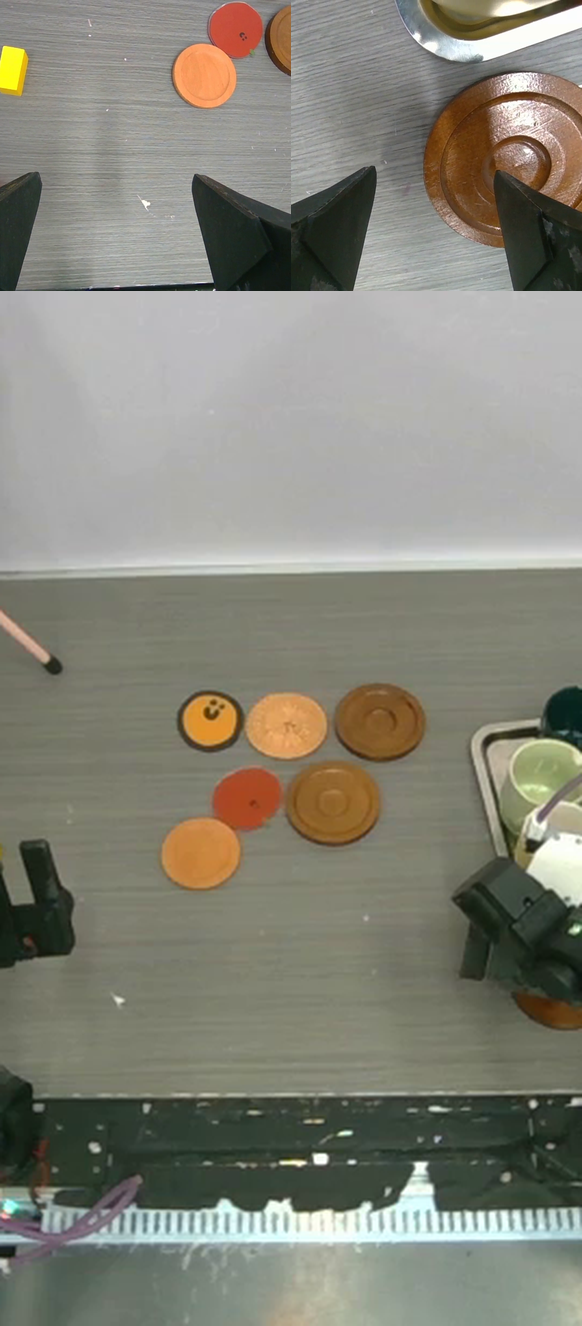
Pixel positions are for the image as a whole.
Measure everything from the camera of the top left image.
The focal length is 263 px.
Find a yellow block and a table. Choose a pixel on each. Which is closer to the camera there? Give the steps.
Yellow block: pixel (11, 71), depth ≈ 30.0 cm
Table: pixel (106, 121), depth ≈ 33.4 cm
Comparison: 30.0 < 33.4
Closer to the camera: yellow block
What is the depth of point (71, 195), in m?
0.319
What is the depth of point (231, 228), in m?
0.097
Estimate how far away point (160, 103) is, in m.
0.346
